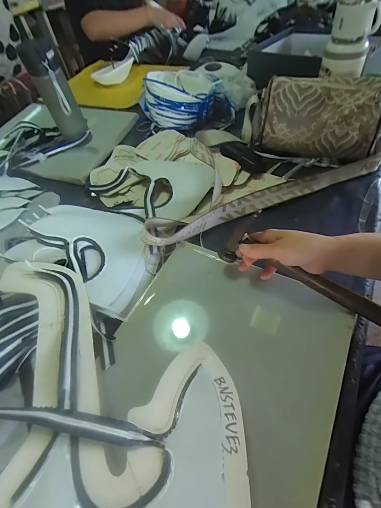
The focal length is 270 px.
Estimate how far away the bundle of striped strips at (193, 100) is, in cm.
70.9
